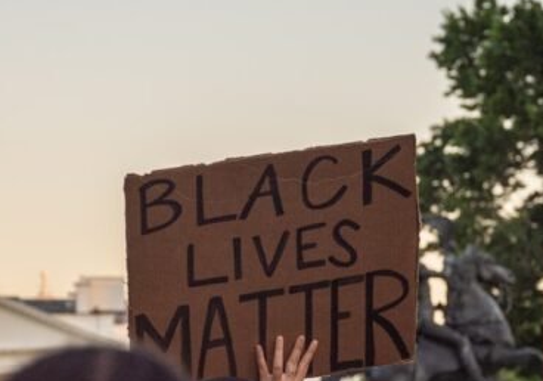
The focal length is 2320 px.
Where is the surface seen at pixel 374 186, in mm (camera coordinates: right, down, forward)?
(236, -8, 5325)

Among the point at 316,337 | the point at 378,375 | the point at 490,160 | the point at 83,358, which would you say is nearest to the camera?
the point at 83,358

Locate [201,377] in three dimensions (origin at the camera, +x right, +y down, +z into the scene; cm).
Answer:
(-15, 41, 506)

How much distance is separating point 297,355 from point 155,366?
311cm

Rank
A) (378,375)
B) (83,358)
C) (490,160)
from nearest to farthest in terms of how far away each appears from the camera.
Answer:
(83,358) < (378,375) < (490,160)

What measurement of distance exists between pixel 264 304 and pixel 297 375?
0.41 metres

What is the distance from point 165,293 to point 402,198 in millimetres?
581

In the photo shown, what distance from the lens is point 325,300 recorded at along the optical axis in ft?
17.2

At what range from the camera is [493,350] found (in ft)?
73.4

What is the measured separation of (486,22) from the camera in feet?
131

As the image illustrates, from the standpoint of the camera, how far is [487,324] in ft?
73.5

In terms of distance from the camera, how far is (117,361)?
71.8 inches

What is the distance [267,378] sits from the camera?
16.4 feet

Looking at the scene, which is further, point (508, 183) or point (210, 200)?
point (508, 183)

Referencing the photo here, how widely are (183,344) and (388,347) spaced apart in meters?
0.47

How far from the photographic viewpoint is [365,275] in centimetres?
528

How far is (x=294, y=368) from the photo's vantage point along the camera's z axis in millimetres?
4916

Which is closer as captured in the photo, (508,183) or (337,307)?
(337,307)

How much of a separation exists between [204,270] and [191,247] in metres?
0.06

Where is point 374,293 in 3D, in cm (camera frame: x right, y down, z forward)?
(23, 23, 525)

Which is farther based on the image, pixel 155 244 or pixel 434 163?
pixel 434 163

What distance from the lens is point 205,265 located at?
17.3 feet

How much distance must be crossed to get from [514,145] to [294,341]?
33.7 m
